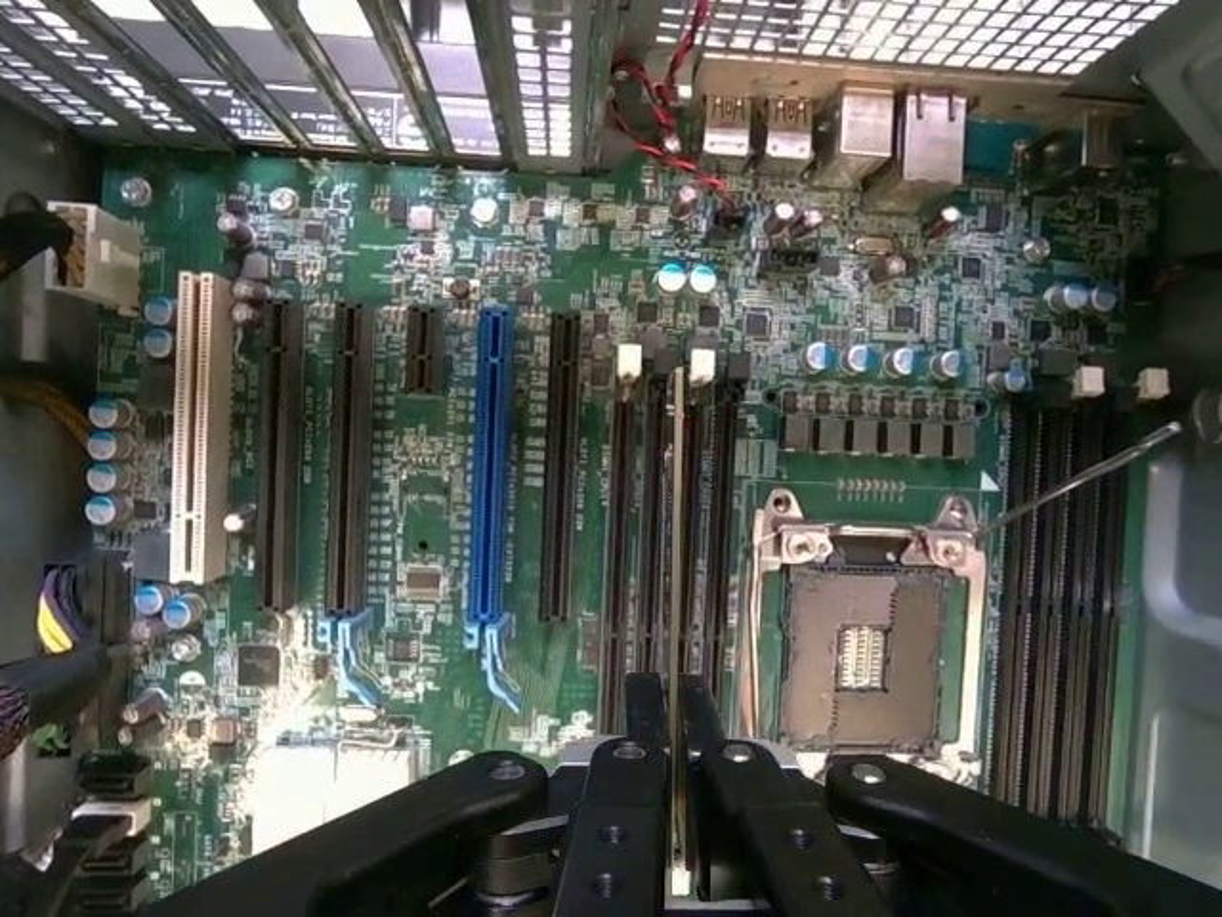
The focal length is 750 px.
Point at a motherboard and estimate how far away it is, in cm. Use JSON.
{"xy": [461, 447], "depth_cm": 22.3}
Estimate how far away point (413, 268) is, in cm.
22.1
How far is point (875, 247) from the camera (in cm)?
22.6
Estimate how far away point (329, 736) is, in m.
0.22
